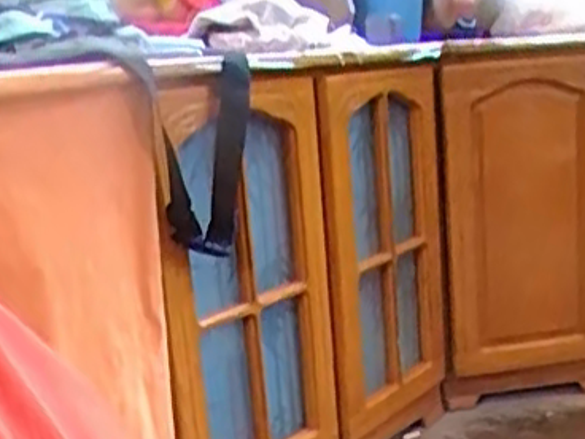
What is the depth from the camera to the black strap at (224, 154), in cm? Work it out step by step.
Edges: (228, 52), (202, 253)
True size across the view: about 25.0 cm
Apparent size = sqrt((228 - 202)^2 + (253 - 52)^2) = 203 px
Focal length: about 900 px
Depth = focal length * true size / apparent size = 900 * 25.0 / 203 = 110.8 cm
